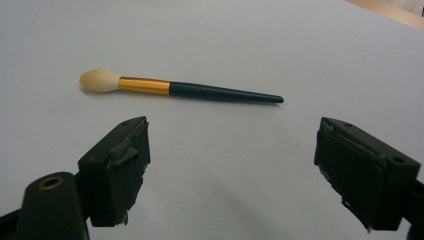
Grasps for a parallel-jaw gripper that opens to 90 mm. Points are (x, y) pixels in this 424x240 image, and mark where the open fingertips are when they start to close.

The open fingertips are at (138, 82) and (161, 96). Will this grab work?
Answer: No

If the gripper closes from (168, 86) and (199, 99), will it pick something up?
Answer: No

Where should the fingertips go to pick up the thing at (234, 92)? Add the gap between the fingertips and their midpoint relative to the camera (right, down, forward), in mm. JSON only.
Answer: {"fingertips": [[182, 107], [185, 79]], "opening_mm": 34, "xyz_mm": [-26, -25, 204]}

